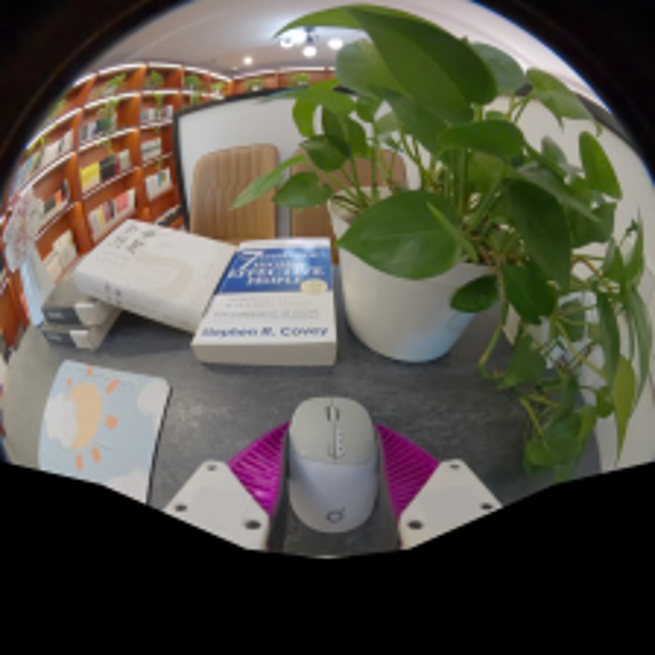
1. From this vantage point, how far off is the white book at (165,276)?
0.251 m
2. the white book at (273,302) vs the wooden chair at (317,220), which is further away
the wooden chair
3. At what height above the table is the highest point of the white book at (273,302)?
0.033 m
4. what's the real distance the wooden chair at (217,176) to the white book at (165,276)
0.937 m
